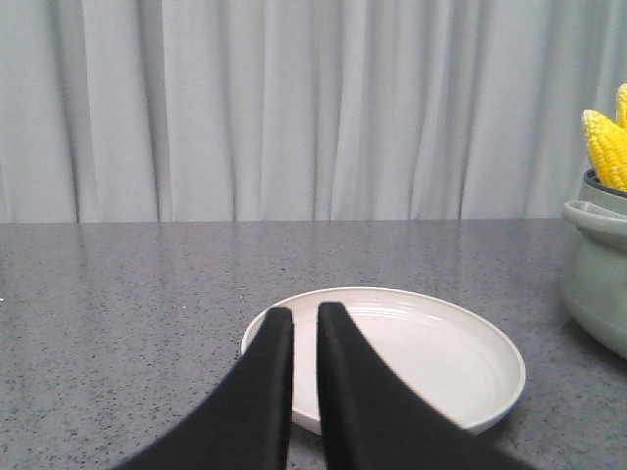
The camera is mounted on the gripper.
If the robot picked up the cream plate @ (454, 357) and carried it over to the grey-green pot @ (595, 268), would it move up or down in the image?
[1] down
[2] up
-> 2
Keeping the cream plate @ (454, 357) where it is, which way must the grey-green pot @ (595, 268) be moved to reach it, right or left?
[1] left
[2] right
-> 1
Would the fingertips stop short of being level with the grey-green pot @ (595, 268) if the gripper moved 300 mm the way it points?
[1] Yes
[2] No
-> 2
